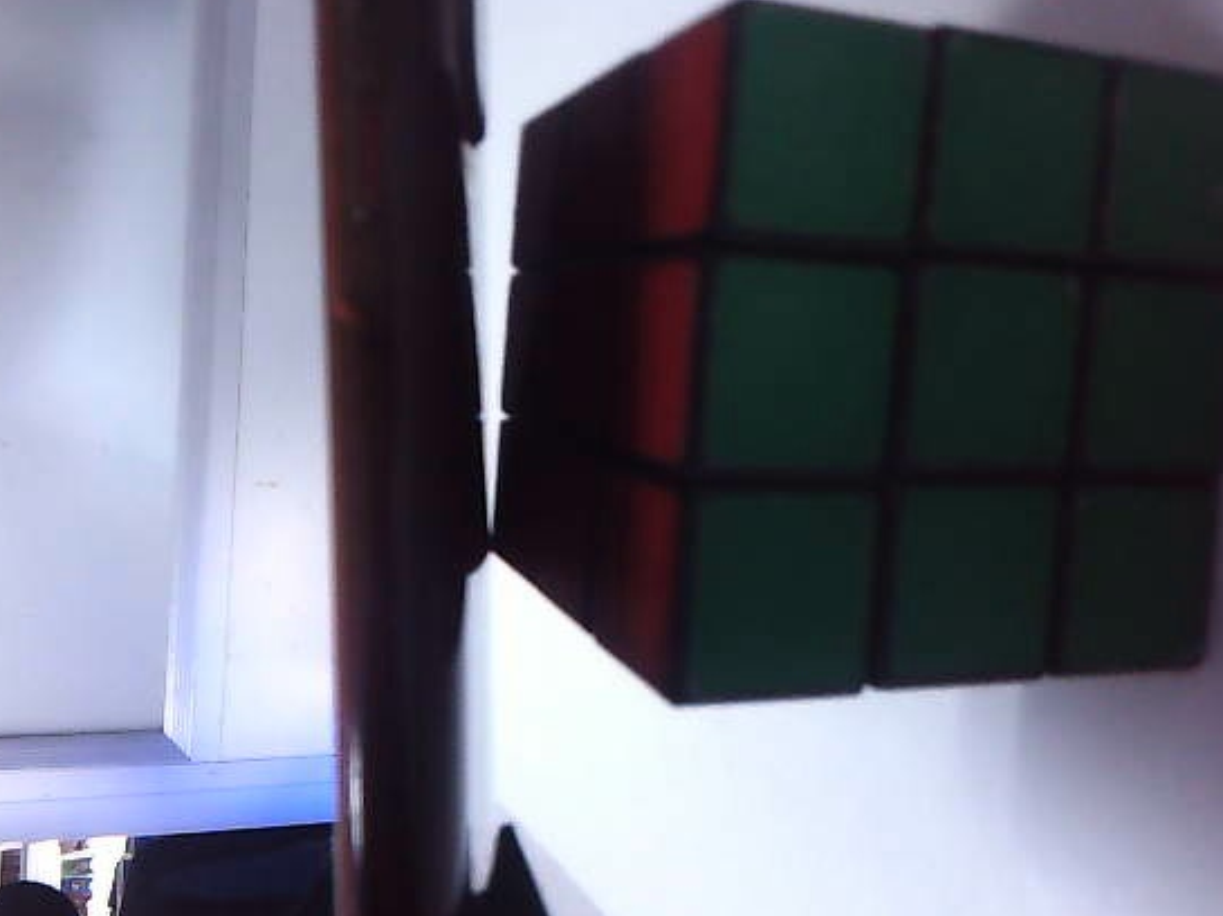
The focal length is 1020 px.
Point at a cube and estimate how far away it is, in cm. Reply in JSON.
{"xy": [1019, 108], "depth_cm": 9.2}
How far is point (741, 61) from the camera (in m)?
0.085
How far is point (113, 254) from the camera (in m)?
0.621
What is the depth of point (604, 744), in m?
0.256
